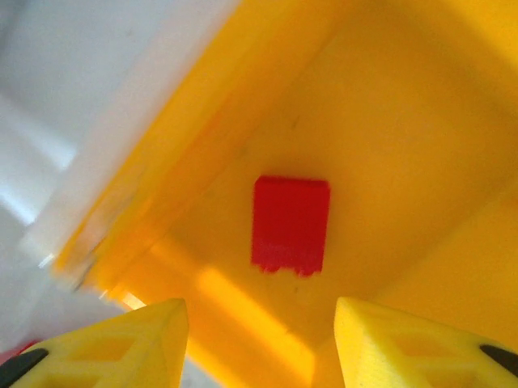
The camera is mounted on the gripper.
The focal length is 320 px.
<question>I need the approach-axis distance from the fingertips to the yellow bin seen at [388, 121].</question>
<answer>Looks like 2.6 in.</answer>
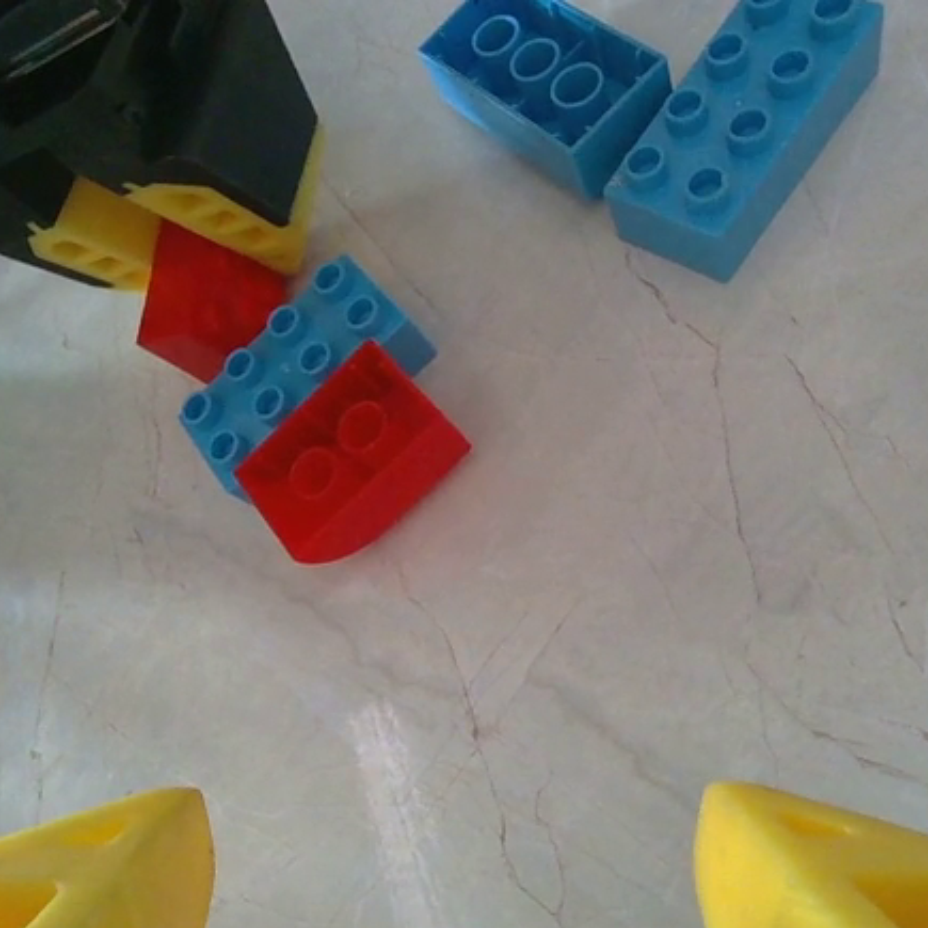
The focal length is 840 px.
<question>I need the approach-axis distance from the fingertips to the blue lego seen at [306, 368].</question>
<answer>Looks like 5.3 in.</answer>
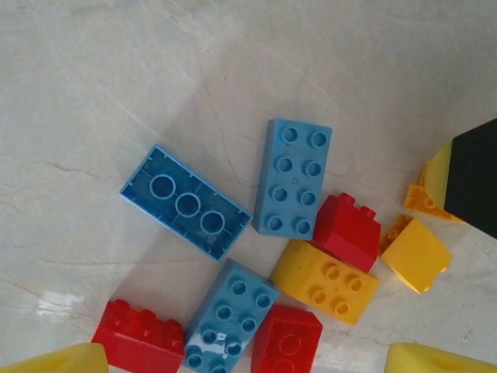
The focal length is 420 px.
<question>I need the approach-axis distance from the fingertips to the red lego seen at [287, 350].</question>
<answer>Looks like 4.4 in.</answer>
